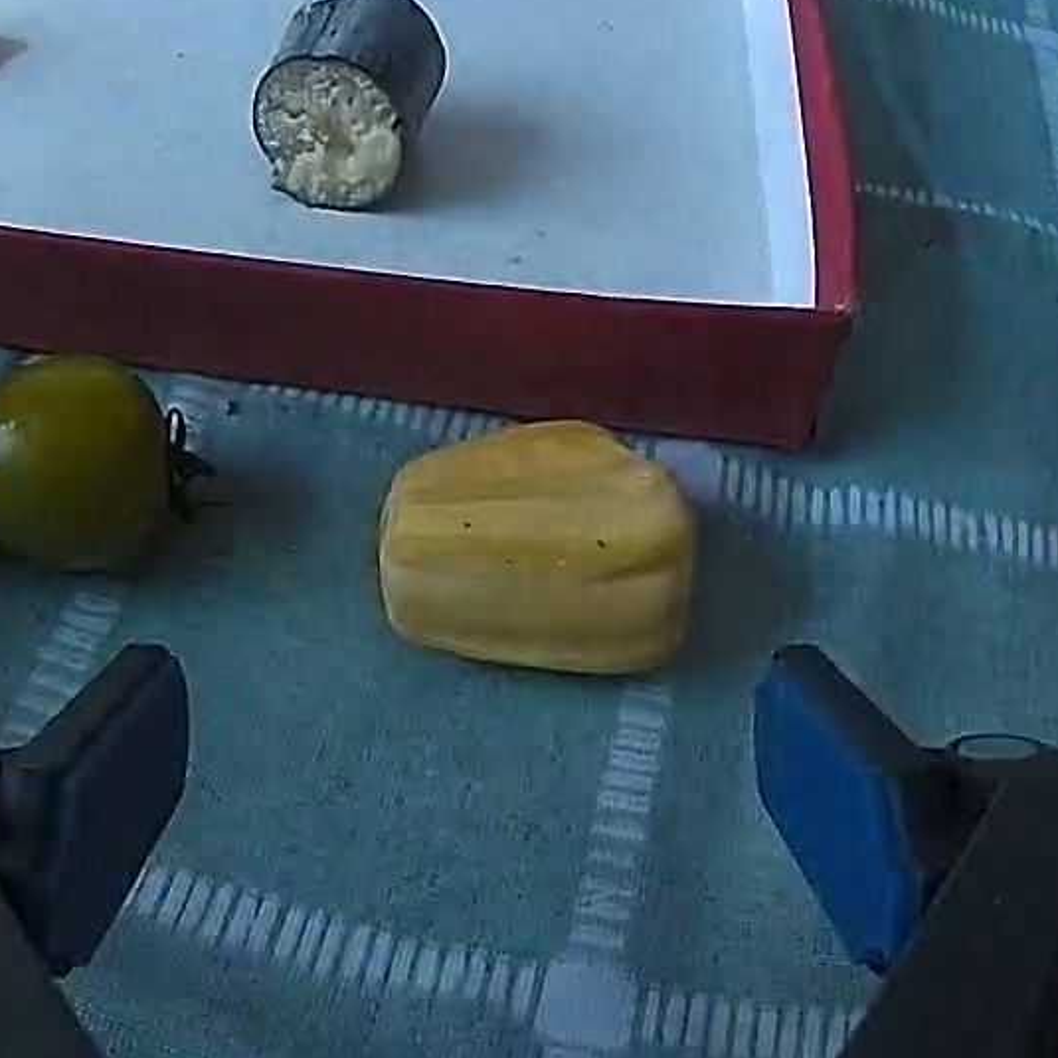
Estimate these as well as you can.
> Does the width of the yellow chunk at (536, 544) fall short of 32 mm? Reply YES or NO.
NO
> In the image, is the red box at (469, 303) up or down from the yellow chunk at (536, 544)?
Up
